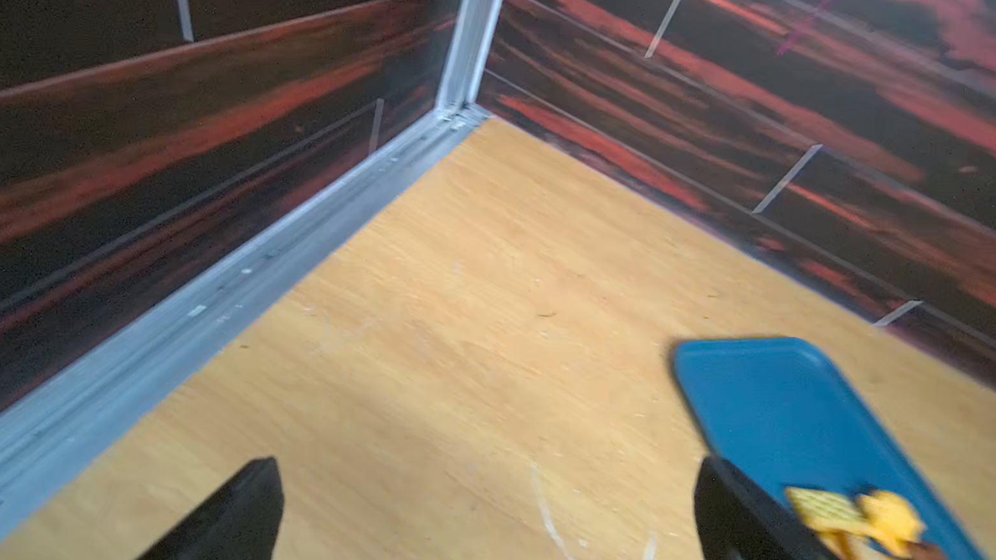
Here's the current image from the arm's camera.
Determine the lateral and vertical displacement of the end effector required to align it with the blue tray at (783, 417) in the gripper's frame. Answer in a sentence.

You'd move 29.0 cm to the right and 24.2 cm down.

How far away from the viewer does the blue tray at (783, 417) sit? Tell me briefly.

Roughly 41.3 cm.

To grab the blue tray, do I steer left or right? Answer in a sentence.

I'm going with right.

